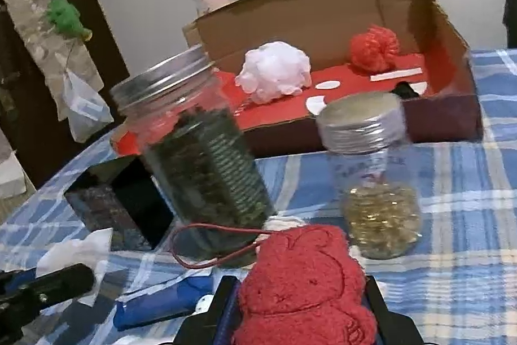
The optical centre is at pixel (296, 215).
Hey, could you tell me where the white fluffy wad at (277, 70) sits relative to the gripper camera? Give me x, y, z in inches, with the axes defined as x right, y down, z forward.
(-0.8, -6.0, 15.8)
